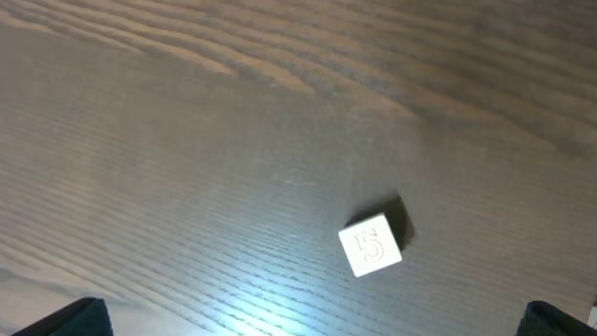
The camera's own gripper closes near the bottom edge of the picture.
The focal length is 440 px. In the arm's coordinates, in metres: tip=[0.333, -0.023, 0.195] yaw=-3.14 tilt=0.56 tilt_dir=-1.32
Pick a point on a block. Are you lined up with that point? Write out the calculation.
Block: at (370, 248)
Spot straight below the gripper: (351, 246)
Error right in the image ≈ 0.012 m
Error up in the image ≈ -0.001 m
Image right, in the arm's axes = (cos(yaw), sin(yaw)) = (cos(-3.14), sin(-3.14)) = (-1.000, -0.002)
Image up, in the arm's axes = (-sin(yaw), cos(yaw)) = (0.002, -1.000)
Move = error right × image right + error up × image up = 0.012 × (-1.000, -0.002) + (-0.001) × (0.002, -1.000) = (-0.012, 0.001) m
Target = tip + move = (0.333, -0.023) + (-0.012, 0.001) = (0.321, -0.022) m
Length of the move = √((-0.012)² + 0.001²) = 0.012 m
Lined up (within 0.02 m)? 0.012 < 0.02, so yes
